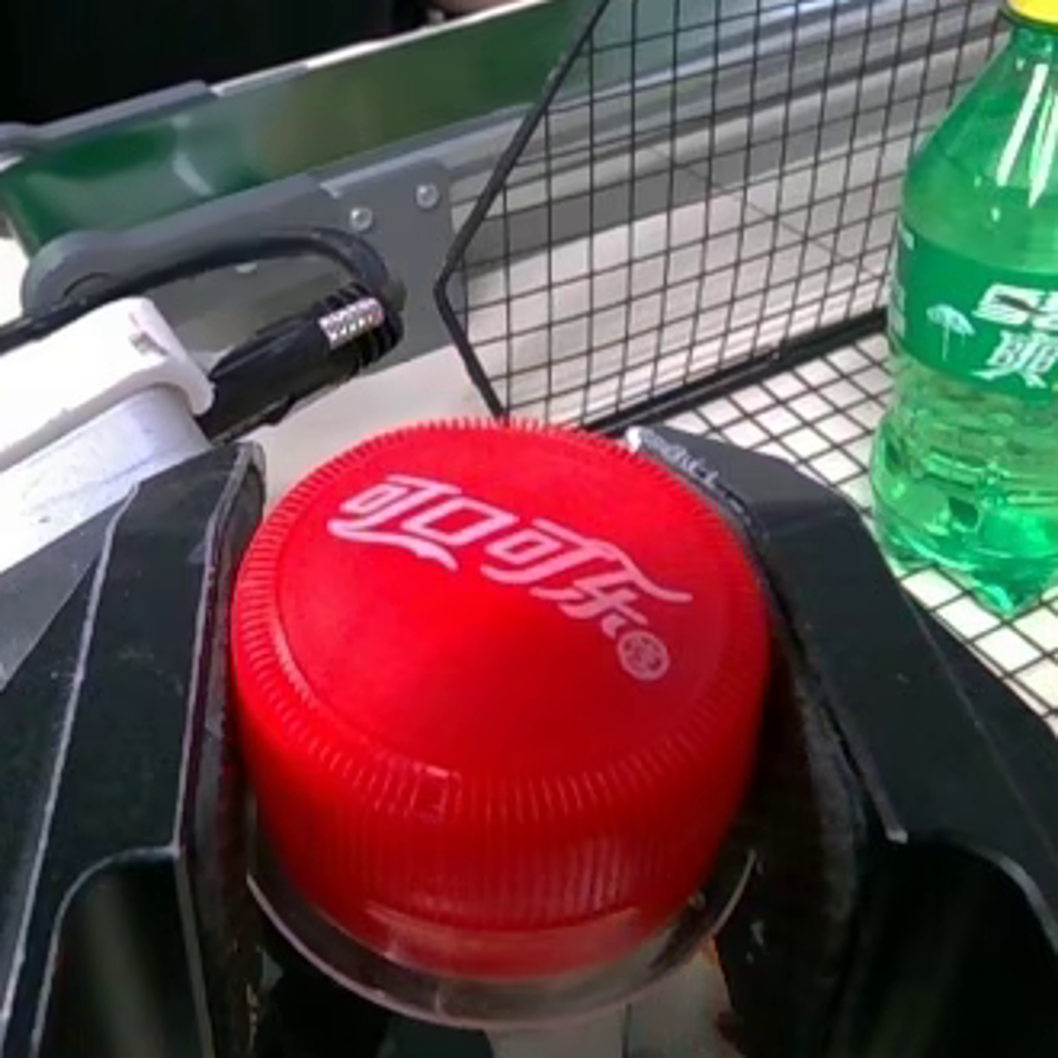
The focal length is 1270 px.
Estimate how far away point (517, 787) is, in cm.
6.3
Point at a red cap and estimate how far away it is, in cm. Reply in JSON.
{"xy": [495, 684], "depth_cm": 6.6}
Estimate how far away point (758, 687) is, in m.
0.068
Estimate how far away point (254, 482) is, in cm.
8.8
